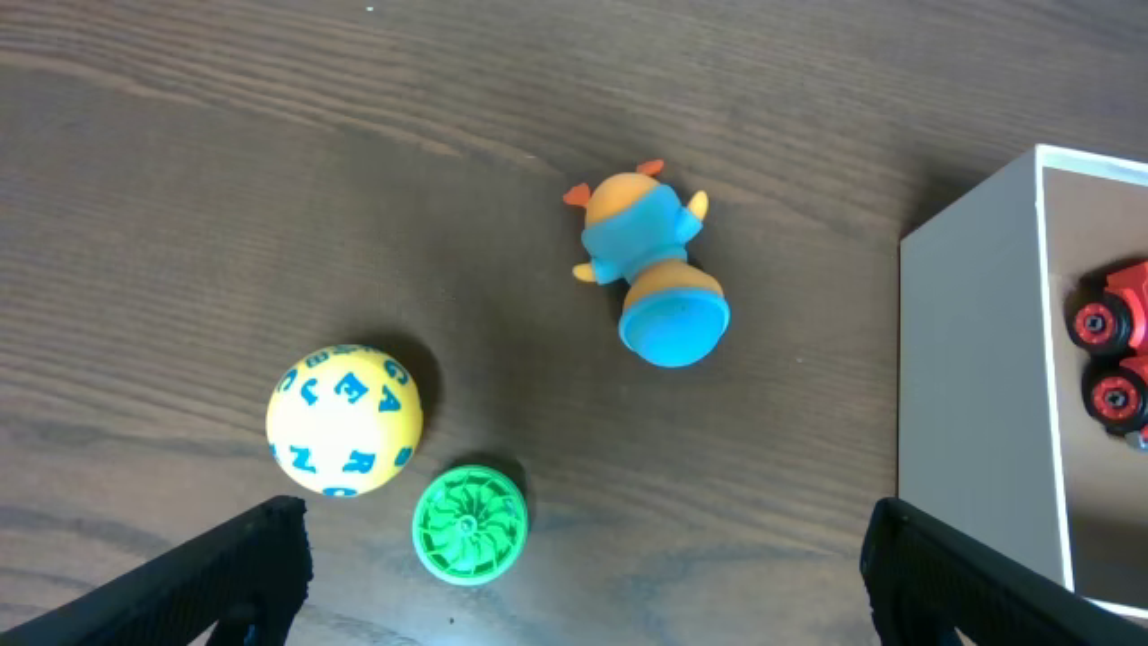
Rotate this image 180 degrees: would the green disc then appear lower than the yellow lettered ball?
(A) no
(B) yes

(A) no

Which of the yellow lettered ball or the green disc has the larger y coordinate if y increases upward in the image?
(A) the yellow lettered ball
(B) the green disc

(A) the yellow lettered ball

